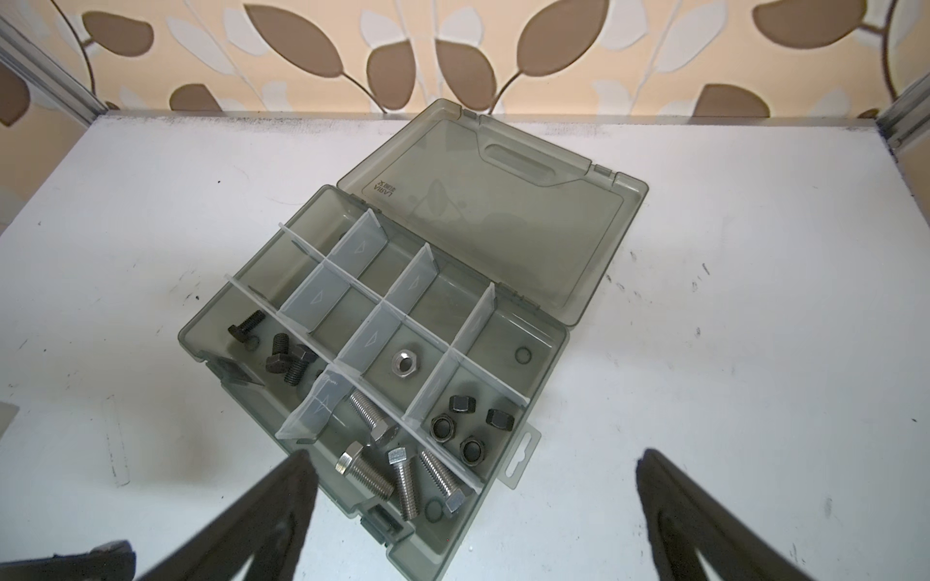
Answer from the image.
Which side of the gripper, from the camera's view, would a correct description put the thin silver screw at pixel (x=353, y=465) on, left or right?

left

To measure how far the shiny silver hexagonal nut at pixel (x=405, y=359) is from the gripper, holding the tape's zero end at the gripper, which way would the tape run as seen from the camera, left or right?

left

